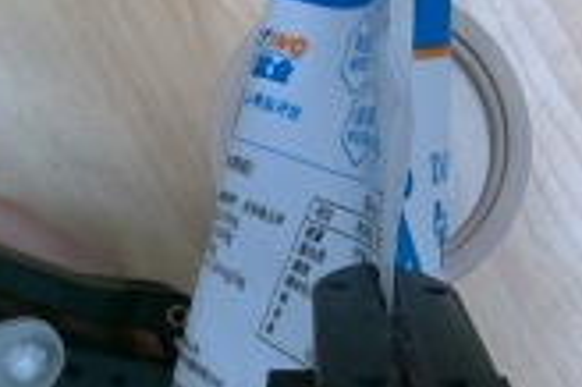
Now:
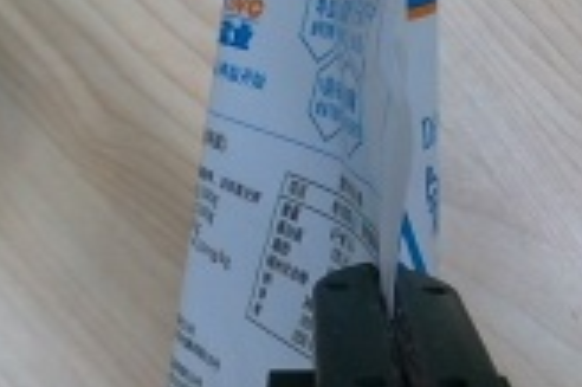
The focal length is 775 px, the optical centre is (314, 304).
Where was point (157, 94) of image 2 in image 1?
[571, 229]
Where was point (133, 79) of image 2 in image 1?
[556, 213]
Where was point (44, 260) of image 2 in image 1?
hidden
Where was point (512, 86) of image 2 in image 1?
out of view
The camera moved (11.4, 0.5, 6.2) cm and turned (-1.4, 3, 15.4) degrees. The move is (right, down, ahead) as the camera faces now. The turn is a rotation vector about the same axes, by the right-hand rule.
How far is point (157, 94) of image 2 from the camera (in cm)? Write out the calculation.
Same point in image 1: (571, 229)
Lens distortion: small
With the camera's turn undone = (571, 229) rotated by (1.4, -3, -15.4) degrees = (497, 152)
Disparity in x = 497 - 157 = 340 px
Pixels from centre = 497 - 314 = 183 px
Depth = (focal length × move right - pixels from centre × move ahead) / disparity = (775 × 11.4 - 183 × 6.2) / 340 = (8835 - 1134.6) / 340 = 7700.4 / 340 = 22.6 cm
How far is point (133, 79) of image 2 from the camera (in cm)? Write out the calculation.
Same point in image 1: (556, 213)
Lens distortion: small
With the camera's turn undone = (556, 213) rotated by (1.4, -3, -15.4) degrees = (479, 140)
Disparity in x = 479 - 133 = 346 px
Pixels from centre = 479 - 314 = 165 px
Depth = (focal length × move right - pixels from centre × move ahead) / disparity = (775 × 11.4 - 165 × 6.2) / 346 = (8835 - 1023) / 346 = 7812 / 346 = 22.6 cm
